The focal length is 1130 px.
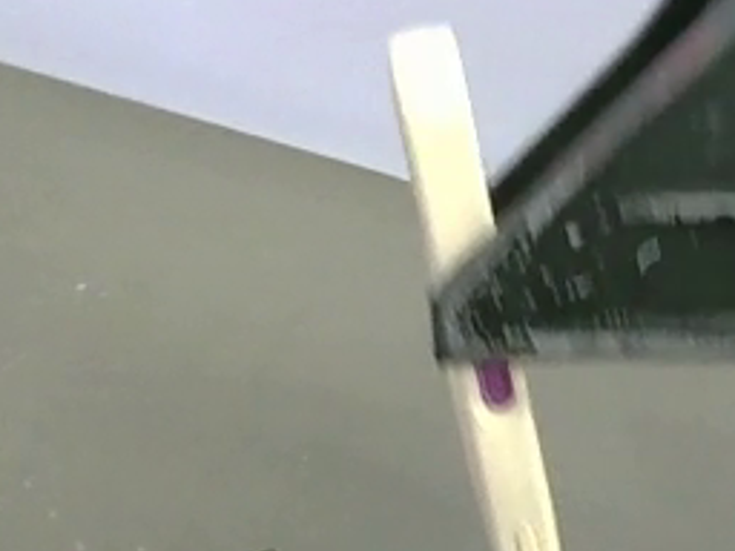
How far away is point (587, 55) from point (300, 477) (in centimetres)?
31.4

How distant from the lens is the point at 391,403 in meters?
0.481

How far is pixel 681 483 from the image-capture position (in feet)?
1.547

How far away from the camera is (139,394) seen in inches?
17.99

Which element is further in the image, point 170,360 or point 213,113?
point 213,113

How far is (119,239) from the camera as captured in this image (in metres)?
0.541

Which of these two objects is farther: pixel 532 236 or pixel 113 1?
pixel 113 1

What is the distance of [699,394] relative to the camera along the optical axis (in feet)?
1.741

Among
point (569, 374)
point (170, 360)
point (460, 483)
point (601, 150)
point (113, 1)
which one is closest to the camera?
point (601, 150)

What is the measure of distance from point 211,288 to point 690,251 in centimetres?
36.6

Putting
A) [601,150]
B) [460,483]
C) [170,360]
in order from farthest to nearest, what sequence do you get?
[170,360]
[460,483]
[601,150]

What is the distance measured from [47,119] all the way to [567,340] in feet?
1.578

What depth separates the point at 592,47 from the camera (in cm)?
62.5

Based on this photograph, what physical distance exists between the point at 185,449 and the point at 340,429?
6.3cm

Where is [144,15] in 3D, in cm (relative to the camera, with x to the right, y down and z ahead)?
(-12.1, -14.2, 67.7)

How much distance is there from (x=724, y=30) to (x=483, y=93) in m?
0.486

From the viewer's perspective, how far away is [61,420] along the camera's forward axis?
0.437m

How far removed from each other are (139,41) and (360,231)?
0.188 m

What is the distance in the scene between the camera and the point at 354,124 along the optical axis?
0.677 metres

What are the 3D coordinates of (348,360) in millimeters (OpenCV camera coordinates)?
(-7, 38, 500)

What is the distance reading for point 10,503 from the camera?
0.399 metres

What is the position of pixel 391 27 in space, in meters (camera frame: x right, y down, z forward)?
(0.016, -0.135, 0.646)

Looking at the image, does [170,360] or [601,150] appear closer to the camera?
[601,150]
